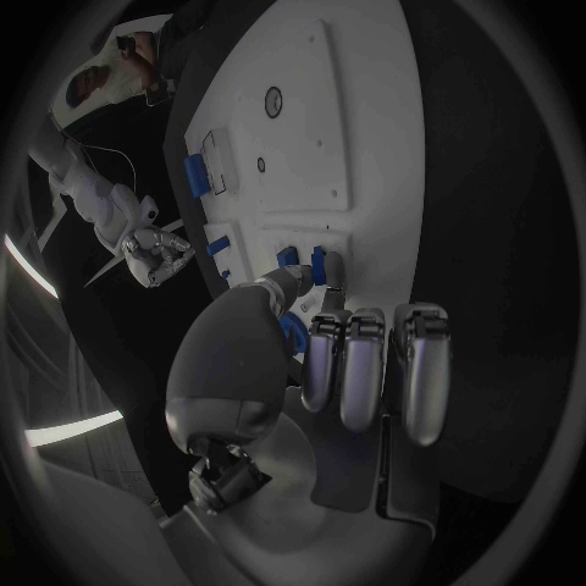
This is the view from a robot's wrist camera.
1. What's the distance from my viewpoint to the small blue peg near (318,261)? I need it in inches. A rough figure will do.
5in.
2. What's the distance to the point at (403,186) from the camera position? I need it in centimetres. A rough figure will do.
8cm.
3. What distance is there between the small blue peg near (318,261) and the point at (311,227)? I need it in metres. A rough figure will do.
0.03m.
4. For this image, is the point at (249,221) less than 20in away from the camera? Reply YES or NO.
YES.
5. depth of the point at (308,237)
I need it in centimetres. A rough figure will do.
15cm.
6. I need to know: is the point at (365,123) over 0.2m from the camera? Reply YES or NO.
NO.
